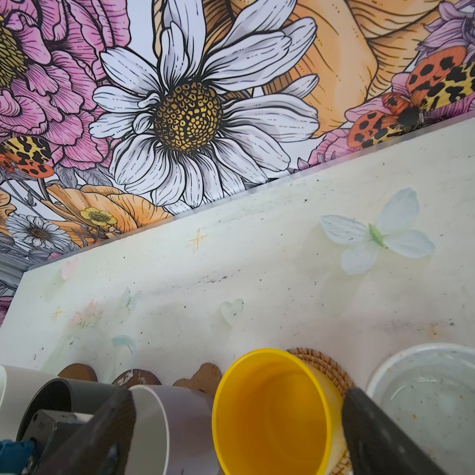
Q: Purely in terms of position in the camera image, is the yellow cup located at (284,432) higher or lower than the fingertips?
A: Lower.
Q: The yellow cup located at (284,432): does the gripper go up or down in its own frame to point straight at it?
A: Down.
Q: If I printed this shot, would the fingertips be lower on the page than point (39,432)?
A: No.
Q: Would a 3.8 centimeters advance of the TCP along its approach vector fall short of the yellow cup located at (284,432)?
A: Yes.
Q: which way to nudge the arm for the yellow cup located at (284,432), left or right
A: right
